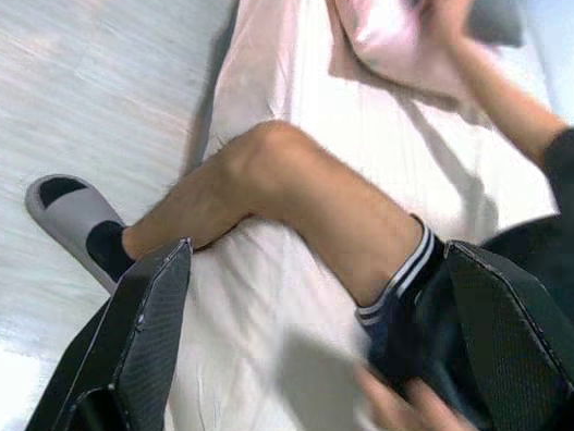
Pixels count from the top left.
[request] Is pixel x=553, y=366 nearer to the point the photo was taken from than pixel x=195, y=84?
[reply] Yes
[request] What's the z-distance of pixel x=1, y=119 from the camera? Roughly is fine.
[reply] 72 cm
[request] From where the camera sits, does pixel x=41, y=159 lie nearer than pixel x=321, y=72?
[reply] No
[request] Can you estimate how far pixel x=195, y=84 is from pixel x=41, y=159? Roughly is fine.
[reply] 39 cm
